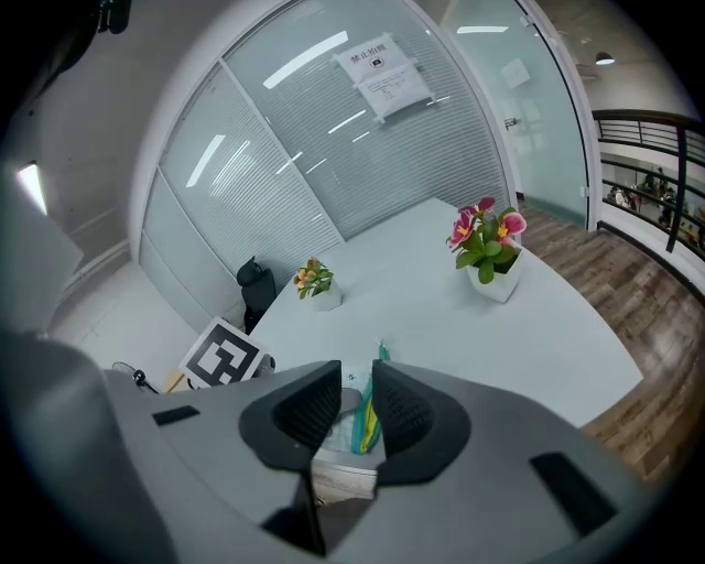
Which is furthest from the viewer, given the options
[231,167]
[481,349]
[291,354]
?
[231,167]

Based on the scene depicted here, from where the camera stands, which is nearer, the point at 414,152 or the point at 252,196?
the point at 414,152

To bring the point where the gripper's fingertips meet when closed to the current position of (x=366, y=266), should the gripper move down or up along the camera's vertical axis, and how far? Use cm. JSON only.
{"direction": "up", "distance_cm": 10.2}

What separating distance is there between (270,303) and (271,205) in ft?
2.161

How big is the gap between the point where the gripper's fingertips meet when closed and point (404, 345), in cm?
18.4

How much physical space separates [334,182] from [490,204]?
0.882m

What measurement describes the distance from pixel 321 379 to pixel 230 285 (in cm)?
181.9

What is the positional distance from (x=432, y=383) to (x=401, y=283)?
1.104 feet

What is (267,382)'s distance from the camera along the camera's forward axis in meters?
0.068

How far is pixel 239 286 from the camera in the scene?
4.645 feet

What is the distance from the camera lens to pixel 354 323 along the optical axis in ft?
1.225

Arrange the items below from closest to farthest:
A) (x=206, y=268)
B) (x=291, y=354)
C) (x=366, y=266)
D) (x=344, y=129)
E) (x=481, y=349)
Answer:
(x=481, y=349) < (x=291, y=354) < (x=366, y=266) < (x=344, y=129) < (x=206, y=268)

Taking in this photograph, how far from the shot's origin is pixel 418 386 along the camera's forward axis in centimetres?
6.9

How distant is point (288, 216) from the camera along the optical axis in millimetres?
997

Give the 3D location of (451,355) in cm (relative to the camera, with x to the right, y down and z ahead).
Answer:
(13.1, 10.5, 20.3)

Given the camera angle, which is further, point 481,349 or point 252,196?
point 252,196

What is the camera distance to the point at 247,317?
3.514 ft

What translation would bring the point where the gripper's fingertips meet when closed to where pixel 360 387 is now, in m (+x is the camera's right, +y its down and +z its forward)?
(0.013, 0.116, 0.130)

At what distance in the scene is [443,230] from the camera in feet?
1.587

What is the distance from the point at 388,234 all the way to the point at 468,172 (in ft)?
2.069

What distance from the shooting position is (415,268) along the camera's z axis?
0.413 meters

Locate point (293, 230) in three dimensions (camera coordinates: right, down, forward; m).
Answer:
(-0.421, -0.328, 1.048)

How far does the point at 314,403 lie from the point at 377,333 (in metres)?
0.250

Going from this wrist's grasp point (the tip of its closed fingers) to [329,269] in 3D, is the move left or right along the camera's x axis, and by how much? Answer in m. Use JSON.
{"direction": "left", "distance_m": 0.119}

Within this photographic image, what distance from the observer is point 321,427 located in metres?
0.076

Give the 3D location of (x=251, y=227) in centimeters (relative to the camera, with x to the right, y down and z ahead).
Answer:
(-76.1, -38.1, 106.3)

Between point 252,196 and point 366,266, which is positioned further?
point 252,196
